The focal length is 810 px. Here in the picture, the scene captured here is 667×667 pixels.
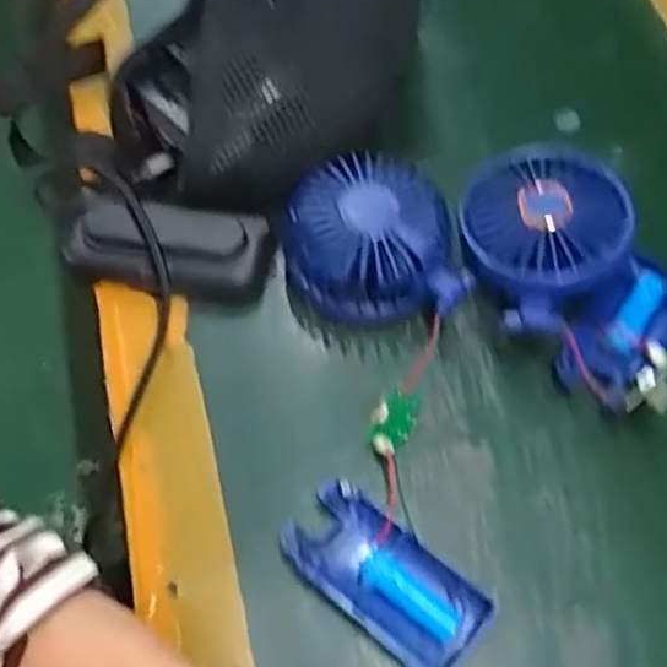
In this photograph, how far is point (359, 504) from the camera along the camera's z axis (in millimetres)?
368

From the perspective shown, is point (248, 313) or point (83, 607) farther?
point (248, 313)

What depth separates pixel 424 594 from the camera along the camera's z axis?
34.6 cm

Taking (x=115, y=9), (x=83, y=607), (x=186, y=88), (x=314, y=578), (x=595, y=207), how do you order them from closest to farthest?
(x=83, y=607), (x=314, y=578), (x=595, y=207), (x=186, y=88), (x=115, y=9)

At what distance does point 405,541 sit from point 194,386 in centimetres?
13.7

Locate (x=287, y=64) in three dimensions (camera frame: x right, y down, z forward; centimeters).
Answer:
(-2.6, -15.1, 45.5)

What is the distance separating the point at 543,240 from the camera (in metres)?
0.399

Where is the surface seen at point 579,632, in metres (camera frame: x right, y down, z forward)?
(0.111, 0.134, 0.359)

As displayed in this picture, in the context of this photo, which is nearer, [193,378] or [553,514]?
[553,514]

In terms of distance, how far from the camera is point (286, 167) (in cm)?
44.2

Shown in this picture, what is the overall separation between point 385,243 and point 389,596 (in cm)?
16.8

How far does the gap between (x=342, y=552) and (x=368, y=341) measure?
11.8 cm

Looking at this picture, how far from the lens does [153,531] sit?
379 mm

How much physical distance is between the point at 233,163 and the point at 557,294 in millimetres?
186

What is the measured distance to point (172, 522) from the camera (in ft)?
1.272

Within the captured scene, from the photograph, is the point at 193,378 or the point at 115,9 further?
the point at 115,9

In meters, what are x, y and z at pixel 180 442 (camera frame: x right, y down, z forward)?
(-0.076, 0.054, 0.410)

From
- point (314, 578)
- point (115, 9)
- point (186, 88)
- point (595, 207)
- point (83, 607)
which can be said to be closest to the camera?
point (83, 607)

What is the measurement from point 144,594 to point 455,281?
20.7cm

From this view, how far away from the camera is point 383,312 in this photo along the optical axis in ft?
1.350

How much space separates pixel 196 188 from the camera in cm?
43.8

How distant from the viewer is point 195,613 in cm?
35.6

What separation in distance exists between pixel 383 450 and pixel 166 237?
15.8 cm
